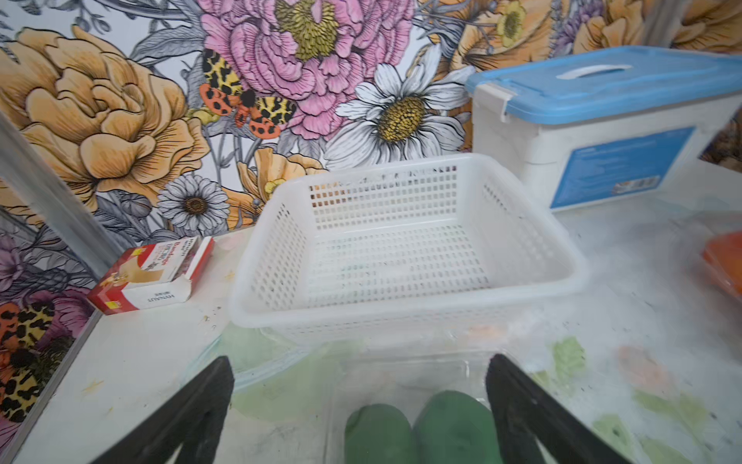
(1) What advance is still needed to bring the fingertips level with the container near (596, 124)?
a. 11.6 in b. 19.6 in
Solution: a. 11.6 in
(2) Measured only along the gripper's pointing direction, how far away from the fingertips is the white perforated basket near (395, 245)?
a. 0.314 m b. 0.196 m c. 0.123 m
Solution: a. 0.314 m
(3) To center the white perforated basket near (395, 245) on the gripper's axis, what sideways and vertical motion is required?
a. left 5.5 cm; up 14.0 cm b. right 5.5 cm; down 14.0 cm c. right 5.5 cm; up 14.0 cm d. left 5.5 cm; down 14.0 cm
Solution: b. right 5.5 cm; down 14.0 cm
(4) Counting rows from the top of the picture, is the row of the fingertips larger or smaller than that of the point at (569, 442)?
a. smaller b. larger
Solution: a. smaller
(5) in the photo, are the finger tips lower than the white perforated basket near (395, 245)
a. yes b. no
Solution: a. yes
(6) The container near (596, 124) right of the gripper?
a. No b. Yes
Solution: b. Yes
